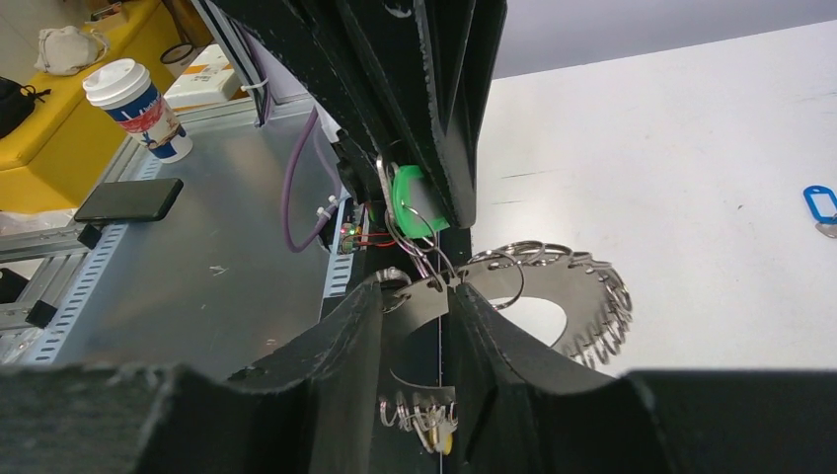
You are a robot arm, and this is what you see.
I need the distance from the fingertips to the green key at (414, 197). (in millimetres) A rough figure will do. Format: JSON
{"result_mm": 36}

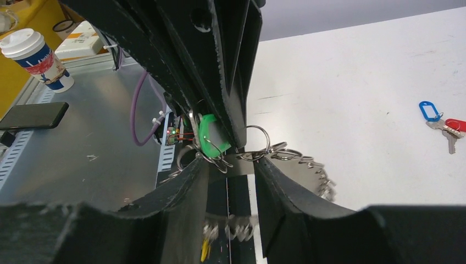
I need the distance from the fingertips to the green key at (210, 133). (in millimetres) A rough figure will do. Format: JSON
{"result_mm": 33}

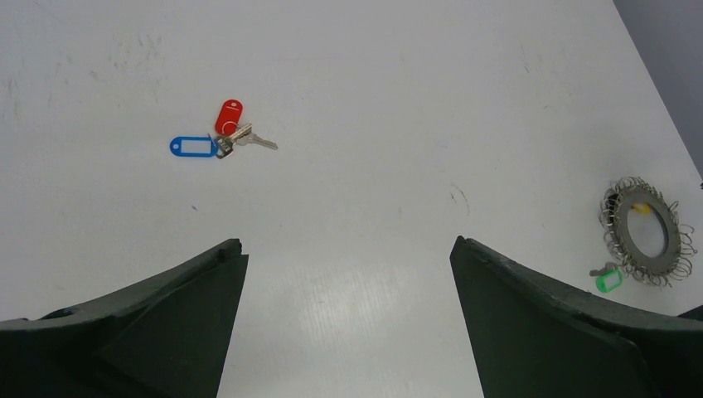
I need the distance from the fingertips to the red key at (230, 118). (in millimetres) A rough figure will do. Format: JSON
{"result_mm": 309}

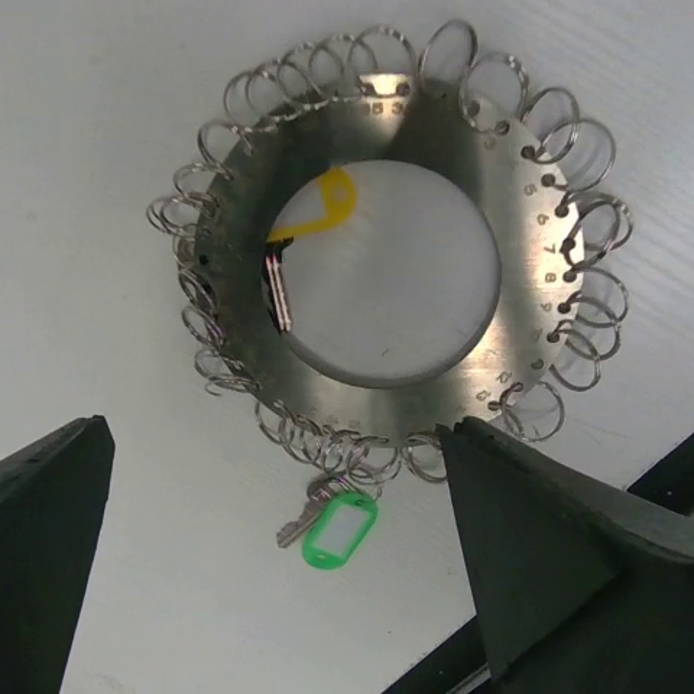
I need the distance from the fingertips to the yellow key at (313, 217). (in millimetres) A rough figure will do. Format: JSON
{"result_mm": 106}

